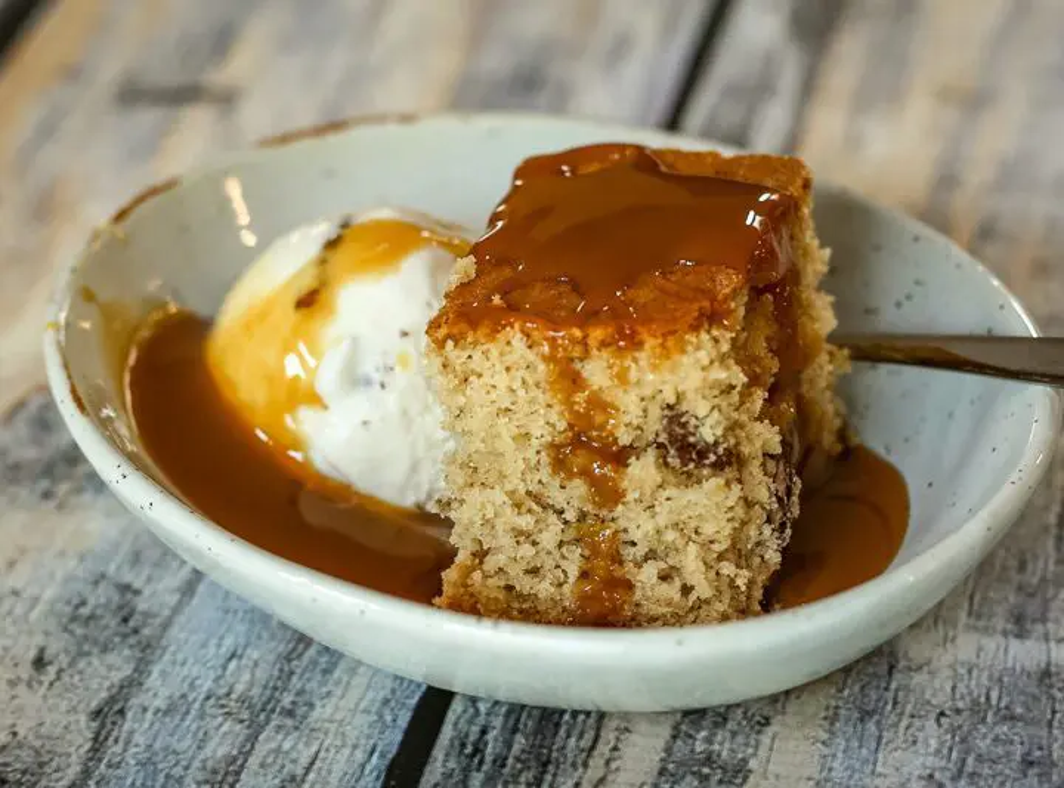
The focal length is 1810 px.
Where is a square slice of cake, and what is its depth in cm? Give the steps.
Position in the image: (631, 389)
Edge pixels: (574, 620), (693, 154)
Size in pixels = sqrt((693 - 574)^2 + (620 - 154)^2) = 481 px
Physical size ≈ 7.5 cm
Depth = focal length * physical size / size in pixels = 1810 * 7.5 / 481 = 28.2 cm
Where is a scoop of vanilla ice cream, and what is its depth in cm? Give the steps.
Position in the image: (345, 351)
Edge pixels: (333, 223), (353, 487)
Size in pixels = sqrt((353 - 333)^2 + (487 - 223)^2) = 265 px
Physical size ≈ 4.8 cm
Depth = focal length * physical size / size in pixels = 1810 * 4.8 / 265 = 32.8 cm
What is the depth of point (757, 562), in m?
0.285
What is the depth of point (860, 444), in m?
0.326
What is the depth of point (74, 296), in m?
0.324
